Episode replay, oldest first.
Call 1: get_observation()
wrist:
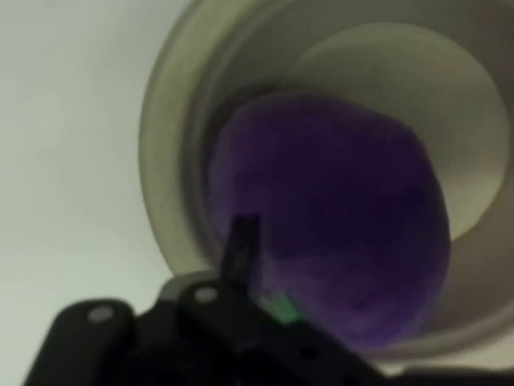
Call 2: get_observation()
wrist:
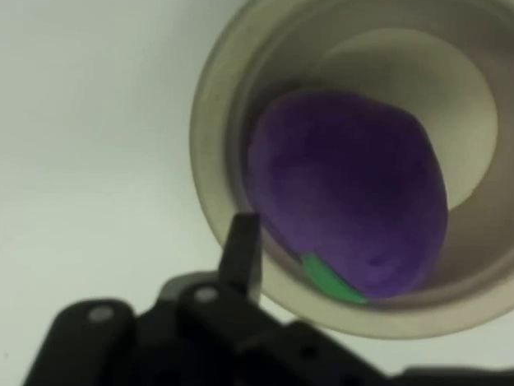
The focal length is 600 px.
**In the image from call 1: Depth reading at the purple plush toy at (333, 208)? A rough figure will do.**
166 millimetres

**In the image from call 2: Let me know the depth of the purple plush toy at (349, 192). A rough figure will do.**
184 millimetres

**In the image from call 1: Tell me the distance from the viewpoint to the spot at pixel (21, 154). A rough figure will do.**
237 millimetres

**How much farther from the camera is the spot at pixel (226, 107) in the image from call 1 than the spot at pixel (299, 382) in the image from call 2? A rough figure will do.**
117 millimetres

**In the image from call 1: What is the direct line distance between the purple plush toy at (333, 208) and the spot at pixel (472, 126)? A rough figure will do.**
73 millimetres

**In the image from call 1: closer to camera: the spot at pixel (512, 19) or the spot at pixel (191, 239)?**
The spot at pixel (512, 19)

